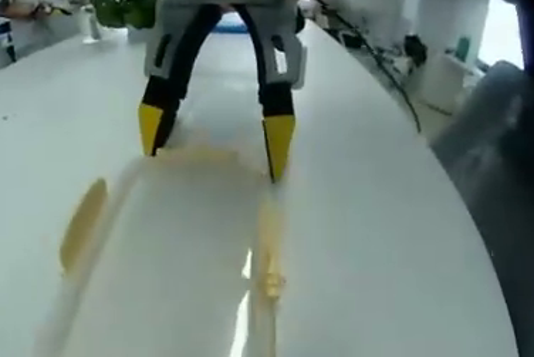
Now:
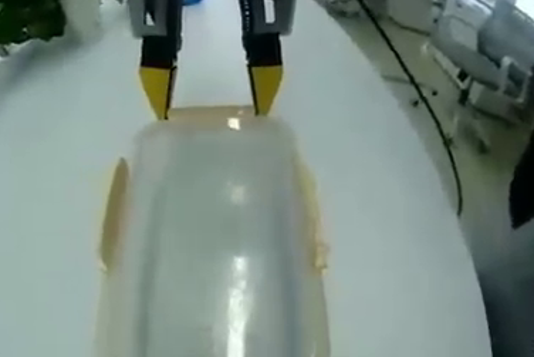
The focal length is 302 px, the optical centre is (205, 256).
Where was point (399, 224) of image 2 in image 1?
[363, 112]
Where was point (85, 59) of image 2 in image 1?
hidden
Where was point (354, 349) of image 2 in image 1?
[326, 136]
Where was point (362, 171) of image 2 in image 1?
[340, 94]
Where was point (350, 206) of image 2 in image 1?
[328, 100]
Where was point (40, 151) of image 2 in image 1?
[130, 69]
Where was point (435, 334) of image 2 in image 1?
[392, 151]
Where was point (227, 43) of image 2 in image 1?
hidden
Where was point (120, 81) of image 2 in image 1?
hidden
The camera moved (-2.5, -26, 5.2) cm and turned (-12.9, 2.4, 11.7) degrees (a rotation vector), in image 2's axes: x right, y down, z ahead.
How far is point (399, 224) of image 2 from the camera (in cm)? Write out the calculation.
Match in image 1: (363, 112)
Lens distortion: too large to triangulate
Depth by eye ~ 22.0 cm
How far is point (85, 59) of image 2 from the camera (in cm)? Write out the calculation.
Match in image 1: hidden, so can't triangulate
Depth by eye ~ 41.7 cm
